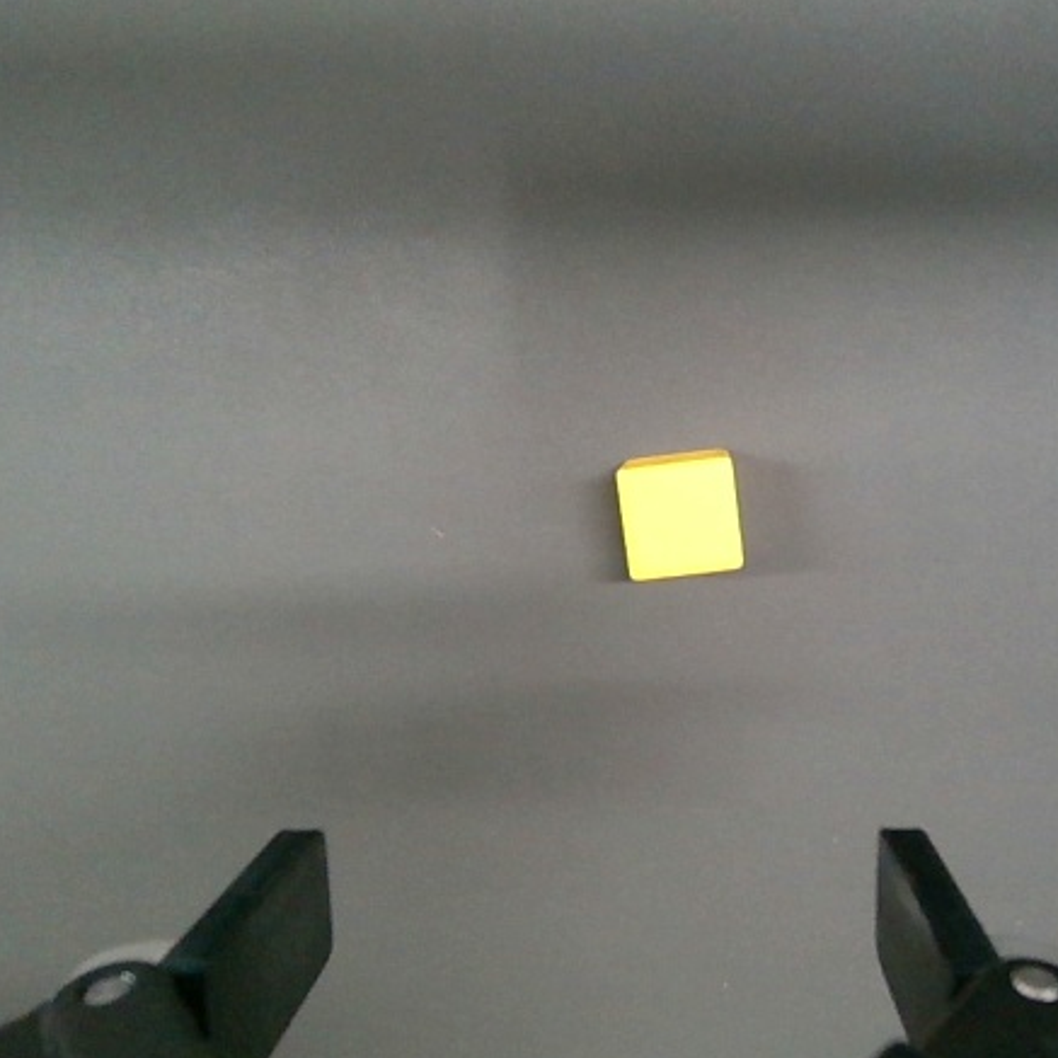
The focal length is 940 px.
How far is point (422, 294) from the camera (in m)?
0.443
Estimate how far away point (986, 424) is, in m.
0.441
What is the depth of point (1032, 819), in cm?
47.2
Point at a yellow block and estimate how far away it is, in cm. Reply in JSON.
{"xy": [679, 509], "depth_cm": 40.2}
